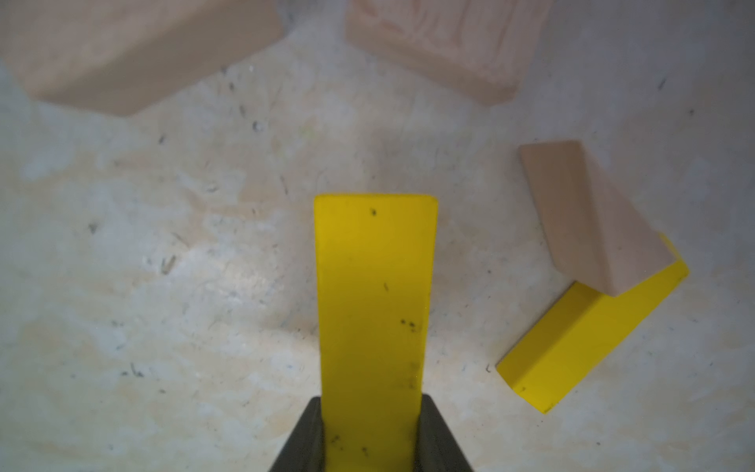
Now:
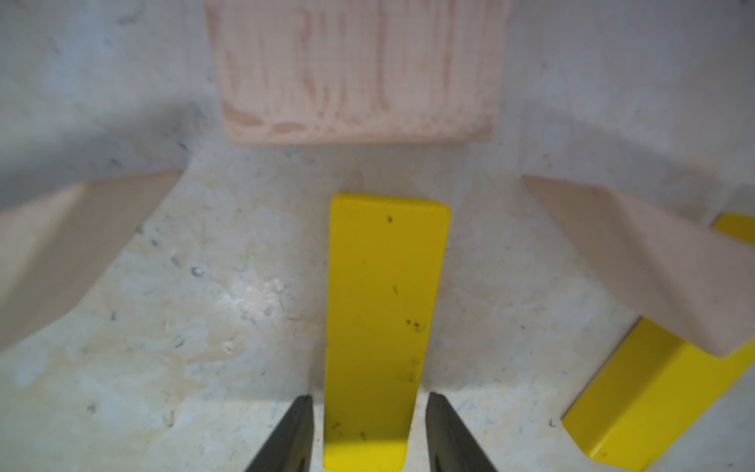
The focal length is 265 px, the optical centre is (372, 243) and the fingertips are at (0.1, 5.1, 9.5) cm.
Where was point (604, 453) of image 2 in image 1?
[524, 388]
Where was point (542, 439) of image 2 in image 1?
[478, 382]
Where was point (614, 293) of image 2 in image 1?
[555, 260]
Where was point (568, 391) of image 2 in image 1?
[506, 341]
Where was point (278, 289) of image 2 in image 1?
[319, 169]
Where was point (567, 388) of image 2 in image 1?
[506, 338]
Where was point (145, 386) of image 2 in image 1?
[159, 222]
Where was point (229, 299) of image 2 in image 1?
[274, 162]
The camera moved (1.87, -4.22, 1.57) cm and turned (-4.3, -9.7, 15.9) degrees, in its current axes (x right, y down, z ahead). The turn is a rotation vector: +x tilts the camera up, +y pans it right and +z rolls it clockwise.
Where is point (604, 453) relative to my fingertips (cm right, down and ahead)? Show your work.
Same point in image 1: (524, 388)
Lens distortion: small
Without the rotation = (524, 388) rotated by (4.3, 9.7, -15.9) degrees = (620, 323)
Parallax in y = 323 - 453 = -130 px
Pixels from centre = 323 - 243 = 80 px
Depth = (focal length * move down - pixels from centre * move ahead) / parallax = (265 * (-4.22) - 80 * 1.57) / (-130) = (-1118.3 - 125.6) / (-130) = -1243.9 / (-130) = 9.6 cm
Right of the camera ≈ 8.5 cm
Down from the camera ≈ 7.1 cm
Offset = (right, down, depth) - fingertips = (8.5, 7.1, 9.6) - (0.1, 5.1, 9.5) = (8.4, 2.0, 0.1) cm
Would closing now pinch that exact spot? no
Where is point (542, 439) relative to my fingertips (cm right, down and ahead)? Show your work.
Same point in image 1: (478, 382)
Lens distortion: small
Without the rotation = (478, 382) rotated by (4.3, 9.7, -15.9) degrees = (564, 328)
Parallax in y = 328 - 439 = -111 px
Pixels from centre = 328 - 243 = 85 px
Depth = (focal length * move down - pixels from centre * move ahead) / parallax = (265 * (-4.22) - 85 * 1.57) / (-111) = (-1118.3 - 133.45) / (-111) = -1251.75 / (-111) = 11.3 cm
Right of the camera ≈ 7.3 cm
Down from the camera ≈ 7.8 cm
Offset = (right, down, depth) - fingertips = (7.3, 7.8, 11.3) - (0.1, 5.1, 9.5) = (7.2, 2.7, 1.8) cm
Would closing now pinch that exact spot? no
